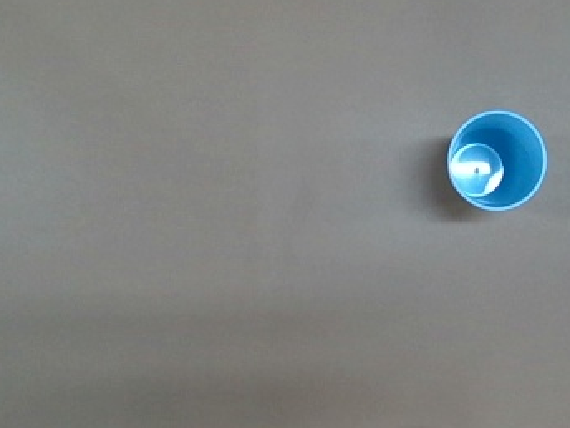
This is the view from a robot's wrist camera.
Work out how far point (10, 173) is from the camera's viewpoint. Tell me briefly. Point (10, 173) lies at roughly 69 centimeters from the camera.
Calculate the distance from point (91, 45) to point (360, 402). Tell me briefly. The distance from point (91, 45) to point (360, 402) is 45 centimeters.
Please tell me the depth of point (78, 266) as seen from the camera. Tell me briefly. Point (78, 266) sits 68 centimeters from the camera.
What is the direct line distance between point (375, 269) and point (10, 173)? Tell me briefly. In the real scene, point (375, 269) and point (10, 173) are separated by 38 centimeters, point to point.
